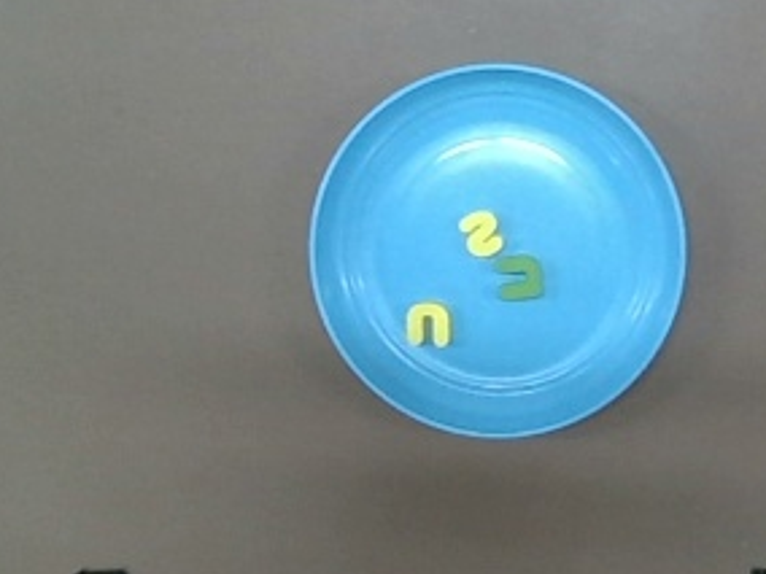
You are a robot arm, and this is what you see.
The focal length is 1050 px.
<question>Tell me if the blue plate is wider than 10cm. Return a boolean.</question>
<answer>True</answer>
